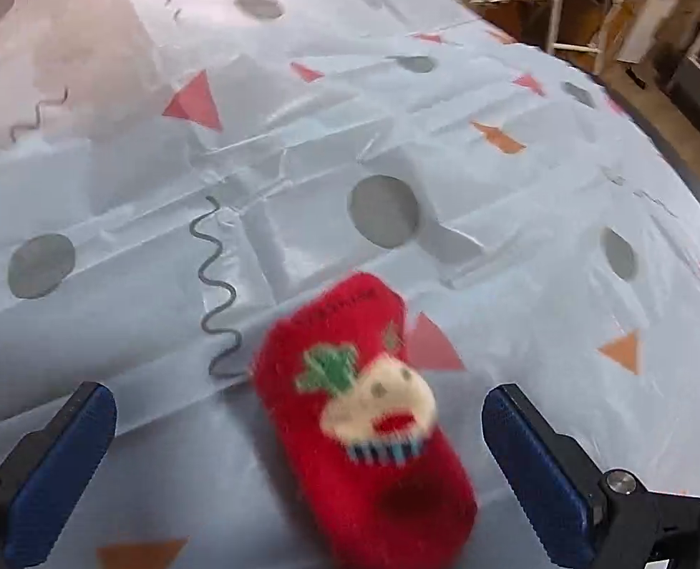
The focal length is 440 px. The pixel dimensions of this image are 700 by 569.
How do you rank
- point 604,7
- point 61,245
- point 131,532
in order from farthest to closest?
point 604,7 > point 61,245 > point 131,532

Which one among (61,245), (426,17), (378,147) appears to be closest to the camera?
(61,245)

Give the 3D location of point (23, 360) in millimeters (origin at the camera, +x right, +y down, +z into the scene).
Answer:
(-110, 28, 119)

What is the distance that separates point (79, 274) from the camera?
13.7 cm

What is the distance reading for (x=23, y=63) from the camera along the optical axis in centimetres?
15.2

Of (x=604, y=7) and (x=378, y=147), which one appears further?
(x=604, y=7)

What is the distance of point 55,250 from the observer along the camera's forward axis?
0.451ft

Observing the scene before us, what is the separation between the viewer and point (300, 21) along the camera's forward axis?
21.8 centimetres

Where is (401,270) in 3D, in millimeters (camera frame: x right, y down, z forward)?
(20, -5, 169)

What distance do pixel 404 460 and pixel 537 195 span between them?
15.6 centimetres

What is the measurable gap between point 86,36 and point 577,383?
273 mm

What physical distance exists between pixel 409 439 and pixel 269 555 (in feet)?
0.19

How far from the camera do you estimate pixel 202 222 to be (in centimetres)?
15.4

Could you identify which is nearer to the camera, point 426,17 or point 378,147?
point 378,147

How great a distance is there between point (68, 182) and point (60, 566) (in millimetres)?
146

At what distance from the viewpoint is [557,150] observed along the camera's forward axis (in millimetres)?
236

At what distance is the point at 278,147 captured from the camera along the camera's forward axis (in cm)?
16.8

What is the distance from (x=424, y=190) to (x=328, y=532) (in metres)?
0.14

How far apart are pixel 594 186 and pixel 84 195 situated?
0.27 m

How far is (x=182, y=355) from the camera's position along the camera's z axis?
0.14 m

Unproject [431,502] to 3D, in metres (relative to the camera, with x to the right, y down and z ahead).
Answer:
(0.025, 0.063, 0.115)

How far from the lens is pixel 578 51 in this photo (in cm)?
129.6
